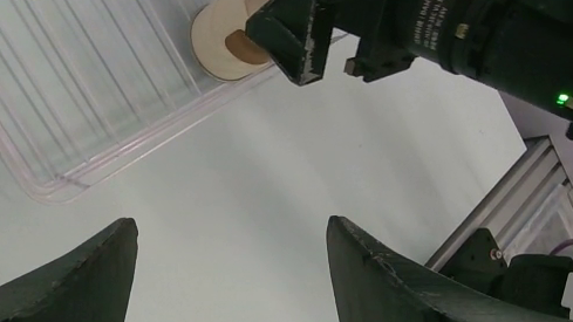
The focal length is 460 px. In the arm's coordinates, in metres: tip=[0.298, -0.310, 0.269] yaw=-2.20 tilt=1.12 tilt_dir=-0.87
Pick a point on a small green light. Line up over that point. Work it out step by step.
Small green light: at (560, 100)
Spot straight below the gripper: (97, 245)
Error right in the image ≈ 0.153 m
Error up in the image ≈ 0.058 m
Image right, in the arm's axes = (cos(yaw), sin(yaw)) = (cos(-2.20), sin(-2.20)) = (-0.589, -0.808)
Image up, in the arm's axes = (-sin(yaw), cos(yaw)) = (0.808, -0.589)
Move = error right × image right + error up × image up = 0.153 × (-0.589, -0.808) + 0.058 × (0.808, -0.589) = (-0.043, -0.158) m
Target = tip + move = (0.298, -0.310) + (-0.043, -0.158) = (0.255, -0.468) m
Length of the move = √((-0.043)² + (-0.158)²) = 0.164 m
Lined up before the move (within 0.02 m)? 0.164 ≥ 0.02, so no
